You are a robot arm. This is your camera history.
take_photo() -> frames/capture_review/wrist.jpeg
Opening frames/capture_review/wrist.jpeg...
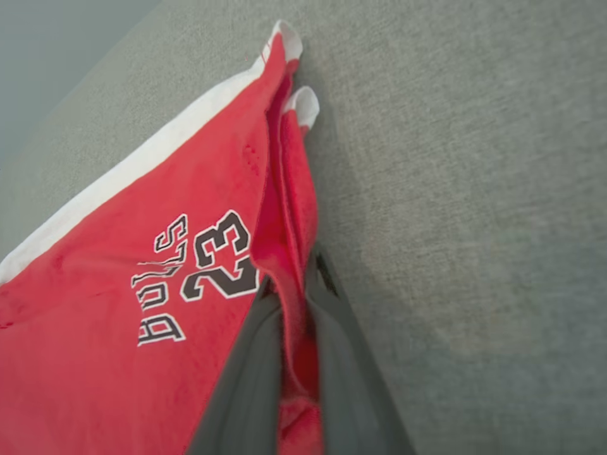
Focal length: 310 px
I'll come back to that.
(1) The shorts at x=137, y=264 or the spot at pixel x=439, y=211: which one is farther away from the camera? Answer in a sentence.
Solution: When the shorts at x=137, y=264 and the spot at pixel x=439, y=211 are compared by camera distance, the farther is the shorts at x=137, y=264.
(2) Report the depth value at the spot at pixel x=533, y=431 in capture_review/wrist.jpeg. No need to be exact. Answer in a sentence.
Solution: The z-distance from the camera to the spot at pixel x=533, y=431 in capture_review/wrist.jpeg is 81 mm.
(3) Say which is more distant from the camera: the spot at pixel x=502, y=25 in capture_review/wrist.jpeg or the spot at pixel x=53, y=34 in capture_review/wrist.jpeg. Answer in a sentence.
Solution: Seen from the camera, of the spot at pixel x=502, y=25 in capture_review/wrist.jpeg and the spot at pixel x=53, y=34 in capture_review/wrist.jpeg the further one is the spot at pixel x=53, y=34 in capture_review/wrist.jpeg.
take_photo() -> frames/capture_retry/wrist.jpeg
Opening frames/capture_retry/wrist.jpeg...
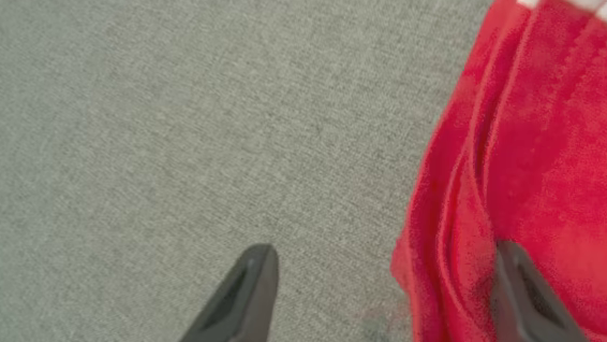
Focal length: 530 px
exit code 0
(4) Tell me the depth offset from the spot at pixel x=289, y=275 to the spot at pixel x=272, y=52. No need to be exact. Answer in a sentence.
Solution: The depth gap between the spot at pixel x=289, y=275 and the farther spot at pixel x=272, y=52 is 34 mm.
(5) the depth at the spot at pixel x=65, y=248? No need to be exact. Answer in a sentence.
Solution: The distance between the lens and the spot at pixel x=65, y=248 is 214 mm.
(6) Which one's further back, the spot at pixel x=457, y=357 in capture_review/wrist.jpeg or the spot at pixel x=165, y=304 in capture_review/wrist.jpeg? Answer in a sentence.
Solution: Between the spot at pixel x=165, y=304 in capture_review/wrist.jpeg and the spot at pixel x=457, y=357 in capture_review/wrist.jpeg, the one that lies farther from the camera is the spot at pixel x=165, y=304 in capture_review/wrist.jpeg.
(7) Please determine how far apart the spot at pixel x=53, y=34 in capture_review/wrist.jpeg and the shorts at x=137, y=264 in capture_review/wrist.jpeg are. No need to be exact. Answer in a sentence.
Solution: distance from the spot at pixel x=53, y=34 in capture_review/wrist.jpeg to the shorts at x=137, y=264 in capture_review/wrist.jpeg is roughly 589 mm
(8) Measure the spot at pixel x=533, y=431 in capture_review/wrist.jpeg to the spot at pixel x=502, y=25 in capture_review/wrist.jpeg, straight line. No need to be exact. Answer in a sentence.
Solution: The distance of the spot at pixel x=533, y=431 in capture_review/wrist.jpeg from the spot at pixel x=502, y=25 in capture_review/wrist.jpeg is about 115 mm.
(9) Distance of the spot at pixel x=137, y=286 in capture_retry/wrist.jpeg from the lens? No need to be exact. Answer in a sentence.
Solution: The spot at pixel x=137, y=286 in capture_retry/wrist.jpeg sits 188 mm from the camera.
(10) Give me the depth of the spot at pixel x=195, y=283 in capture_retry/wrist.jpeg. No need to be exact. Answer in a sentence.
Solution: The image puts the spot at pixel x=195, y=283 in capture_retry/wrist.jpeg at a depth of 175 mm.
